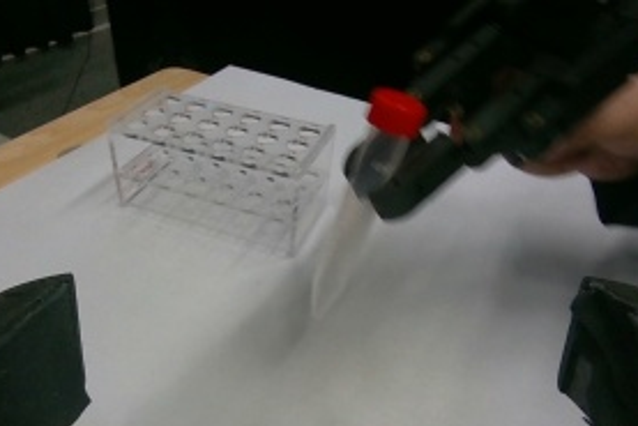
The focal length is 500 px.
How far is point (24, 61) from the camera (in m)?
2.221
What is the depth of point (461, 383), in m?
0.300
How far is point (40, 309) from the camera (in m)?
0.075
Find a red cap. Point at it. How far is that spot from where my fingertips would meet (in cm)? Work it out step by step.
Where the fingertips would meet: pixel (316, 310), depth ≈ 11.4 cm
Red cap: pixel (397, 109), depth ≈ 18.8 cm
Ahead = object depth − fingertip depth = 18.8 − 11.4 = 7.4 cm
Right of the fingertips ≈ 3.7 cm
Down from the fingertips ≈ -7.1 cm
Straight-line distance = √(ahead² + right² + down²) = √(7.4² + 3.7² + (-7.1)²) = 10.9 cm
